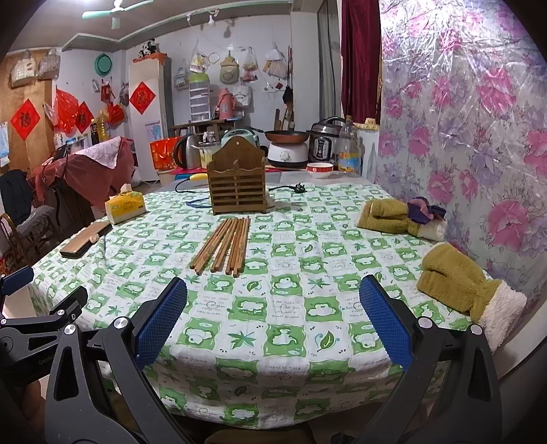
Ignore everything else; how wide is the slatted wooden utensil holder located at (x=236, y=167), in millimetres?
143 mm
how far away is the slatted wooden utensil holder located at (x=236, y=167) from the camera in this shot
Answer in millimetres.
505 mm
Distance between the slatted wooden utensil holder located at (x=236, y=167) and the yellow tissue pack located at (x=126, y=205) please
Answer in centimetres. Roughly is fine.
35 cm
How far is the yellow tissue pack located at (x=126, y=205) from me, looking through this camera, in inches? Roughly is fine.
20 in
